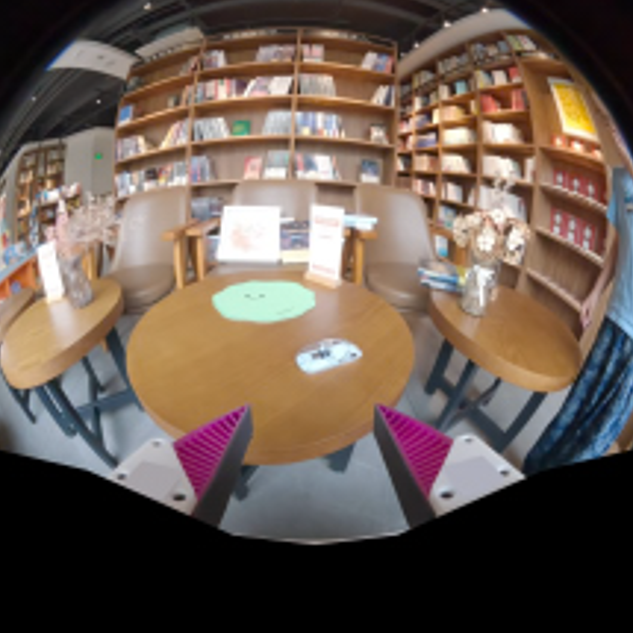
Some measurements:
Please estimate how far point x=213, y=304 lies from the round tabletop seen at x=237, y=381. [cm]
27.4 centimeters
Find a single mouse. Give the pixel, then the depth in cm.
x=328, y=357, 43.6 centimeters
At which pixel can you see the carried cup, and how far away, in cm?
This photo doesn't show any carried cup.
100 centimeters — is point x=366, y=310 closer than that to the camera?
yes
